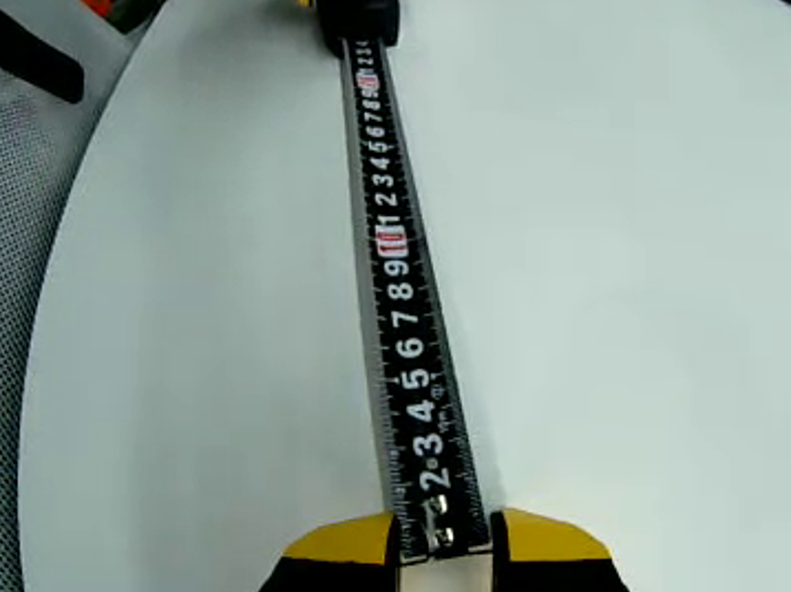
Quick check: width of the black tape measure? A rough figure will do.

1 in

Range to the black tape measure? A rough figure will do.

5 in

